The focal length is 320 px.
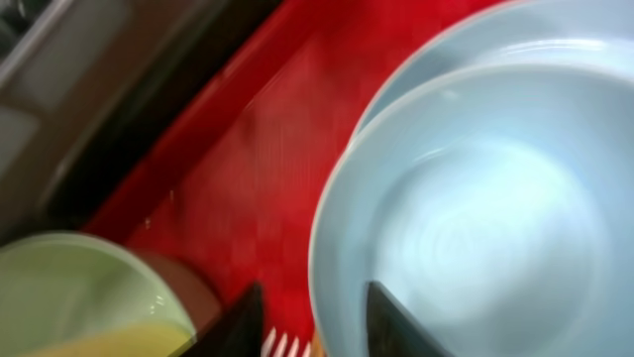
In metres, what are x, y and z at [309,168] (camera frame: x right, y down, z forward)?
(-0.002, -0.004, 0.148)

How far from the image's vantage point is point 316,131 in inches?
5.88

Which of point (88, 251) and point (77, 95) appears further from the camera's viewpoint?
point (88, 251)

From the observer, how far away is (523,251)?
0.430 ft

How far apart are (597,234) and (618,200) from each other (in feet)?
0.051

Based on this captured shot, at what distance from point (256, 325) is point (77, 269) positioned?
118 millimetres

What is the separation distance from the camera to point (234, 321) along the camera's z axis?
0.067 metres

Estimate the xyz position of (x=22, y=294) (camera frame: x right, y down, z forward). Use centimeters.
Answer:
(-13.5, 5.4, 14.8)

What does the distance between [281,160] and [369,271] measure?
0.063 metres

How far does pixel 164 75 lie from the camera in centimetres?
13.9

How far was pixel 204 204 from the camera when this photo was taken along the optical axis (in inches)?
6.07

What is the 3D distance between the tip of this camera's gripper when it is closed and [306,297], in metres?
0.053

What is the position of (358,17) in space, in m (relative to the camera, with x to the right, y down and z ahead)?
(0.021, -0.075, 0.151)

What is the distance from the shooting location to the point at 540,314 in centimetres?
12.8

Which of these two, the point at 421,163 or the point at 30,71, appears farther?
the point at 421,163

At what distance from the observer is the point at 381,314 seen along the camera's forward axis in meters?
0.072

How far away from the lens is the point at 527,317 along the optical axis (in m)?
0.129

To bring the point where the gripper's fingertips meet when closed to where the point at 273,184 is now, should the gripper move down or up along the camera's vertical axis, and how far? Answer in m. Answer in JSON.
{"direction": "up", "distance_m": 0.031}

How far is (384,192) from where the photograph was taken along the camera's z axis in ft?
0.442

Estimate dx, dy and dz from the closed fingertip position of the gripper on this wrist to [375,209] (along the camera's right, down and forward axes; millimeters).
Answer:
(26, -21, 40)

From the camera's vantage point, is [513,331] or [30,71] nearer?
[30,71]

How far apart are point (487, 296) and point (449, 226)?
32mm

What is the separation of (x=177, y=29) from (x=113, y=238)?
0.103 meters

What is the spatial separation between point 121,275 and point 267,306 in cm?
7.3

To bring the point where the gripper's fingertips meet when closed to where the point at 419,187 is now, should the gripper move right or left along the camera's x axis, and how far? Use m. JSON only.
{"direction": "right", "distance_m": 0.046}
